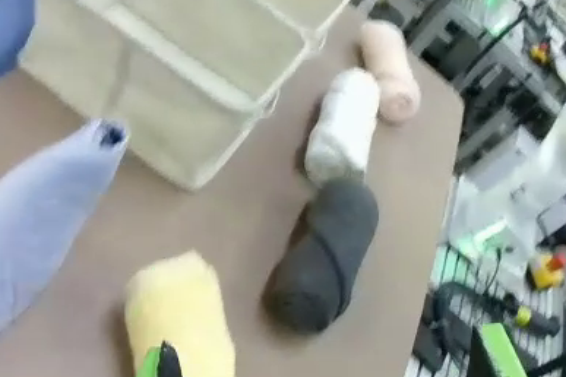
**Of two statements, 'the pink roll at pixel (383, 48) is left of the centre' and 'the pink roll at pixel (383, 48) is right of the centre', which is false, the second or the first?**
the first

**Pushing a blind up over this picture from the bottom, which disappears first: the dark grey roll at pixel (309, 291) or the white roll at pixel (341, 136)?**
the dark grey roll

